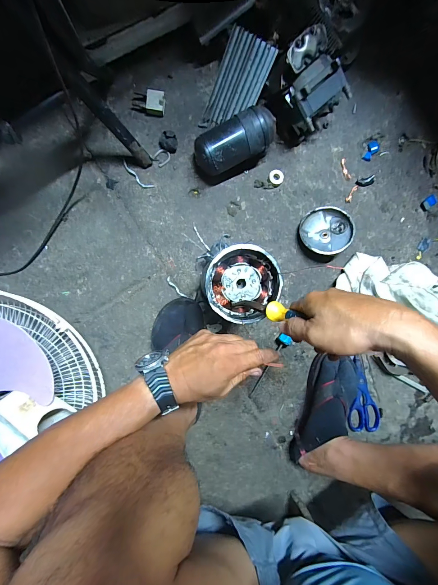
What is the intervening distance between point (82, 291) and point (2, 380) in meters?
0.21

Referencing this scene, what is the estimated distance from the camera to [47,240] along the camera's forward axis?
58.8 centimetres

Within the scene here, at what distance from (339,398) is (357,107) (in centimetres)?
63.2

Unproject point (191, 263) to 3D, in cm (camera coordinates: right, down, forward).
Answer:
(-6.0, -6.2, 60.5)

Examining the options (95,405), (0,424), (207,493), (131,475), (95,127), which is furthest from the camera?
(207,493)

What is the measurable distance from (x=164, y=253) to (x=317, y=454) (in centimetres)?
50.5

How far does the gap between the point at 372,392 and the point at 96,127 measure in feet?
2.74

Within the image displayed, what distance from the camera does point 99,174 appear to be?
1.919 feet

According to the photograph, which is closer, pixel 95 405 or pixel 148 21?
pixel 95 405

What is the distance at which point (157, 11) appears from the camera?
19.72 inches

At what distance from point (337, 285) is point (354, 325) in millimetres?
374

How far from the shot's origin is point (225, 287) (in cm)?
43.4

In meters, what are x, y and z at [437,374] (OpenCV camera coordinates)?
(0.183, 0.069, 0.235)

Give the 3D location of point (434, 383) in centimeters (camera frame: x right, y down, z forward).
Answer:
(18.8, 7.9, 24.4)

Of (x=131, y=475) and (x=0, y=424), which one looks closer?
(x=131, y=475)

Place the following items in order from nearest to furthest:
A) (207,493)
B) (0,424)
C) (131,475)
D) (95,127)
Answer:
(131,475) < (0,424) < (95,127) < (207,493)

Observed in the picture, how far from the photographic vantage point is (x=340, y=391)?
573mm

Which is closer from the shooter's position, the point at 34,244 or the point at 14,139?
the point at 14,139

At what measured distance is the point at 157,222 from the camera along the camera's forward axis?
1.951ft

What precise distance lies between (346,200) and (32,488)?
2.310 feet

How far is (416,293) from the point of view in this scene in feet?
1.80

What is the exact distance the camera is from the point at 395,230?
2.089 ft

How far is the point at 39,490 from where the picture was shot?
273 millimetres
